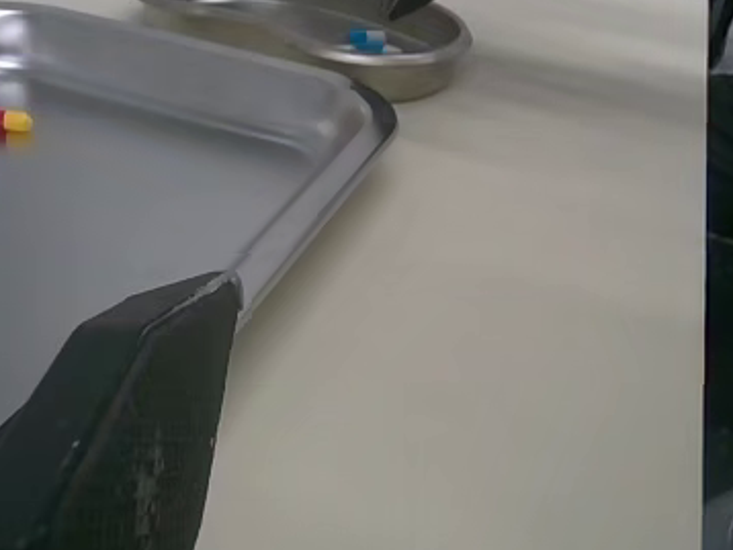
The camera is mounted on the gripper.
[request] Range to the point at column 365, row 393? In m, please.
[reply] 0.212 m.
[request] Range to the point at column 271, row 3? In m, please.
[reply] 0.451 m.
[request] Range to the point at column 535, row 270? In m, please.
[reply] 0.266 m.
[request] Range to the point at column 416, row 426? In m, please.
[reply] 0.204 m.
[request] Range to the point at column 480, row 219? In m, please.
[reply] 0.290 m.
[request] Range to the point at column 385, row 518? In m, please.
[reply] 0.180 m.
